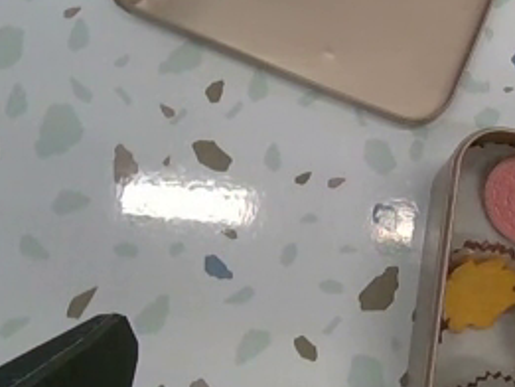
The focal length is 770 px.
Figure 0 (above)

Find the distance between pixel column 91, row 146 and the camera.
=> 0.396 m.
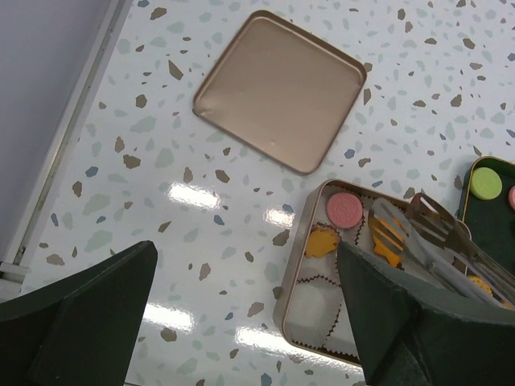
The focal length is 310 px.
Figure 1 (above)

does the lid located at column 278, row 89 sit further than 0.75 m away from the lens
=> No.
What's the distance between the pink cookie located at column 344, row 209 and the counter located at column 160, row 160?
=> 0.232 m.
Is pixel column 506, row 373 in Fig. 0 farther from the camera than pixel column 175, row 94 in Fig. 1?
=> No.
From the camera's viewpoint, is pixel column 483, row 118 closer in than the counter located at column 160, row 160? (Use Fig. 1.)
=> No.
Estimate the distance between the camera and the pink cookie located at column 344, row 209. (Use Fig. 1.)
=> 0.373 m.
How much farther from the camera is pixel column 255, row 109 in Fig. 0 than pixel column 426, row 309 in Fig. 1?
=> 0.323 m.
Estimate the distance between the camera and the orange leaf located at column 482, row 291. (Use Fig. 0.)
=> 0.349 m.
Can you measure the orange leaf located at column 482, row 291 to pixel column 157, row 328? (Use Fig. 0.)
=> 0.155 m.
